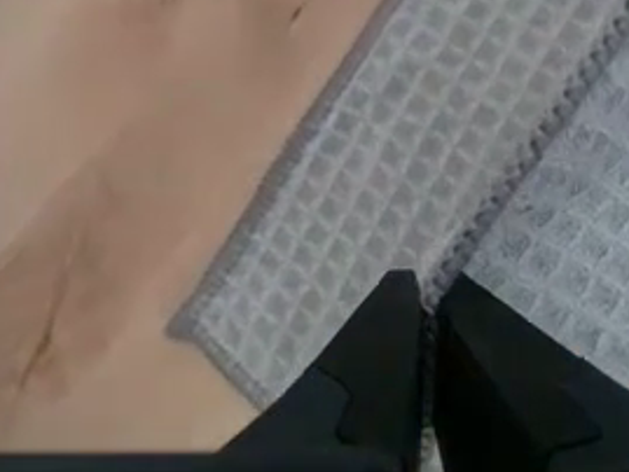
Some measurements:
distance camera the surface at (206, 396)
20.2 cm
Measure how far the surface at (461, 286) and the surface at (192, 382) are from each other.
12.0 cm
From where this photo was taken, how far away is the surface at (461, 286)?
9.9 cm
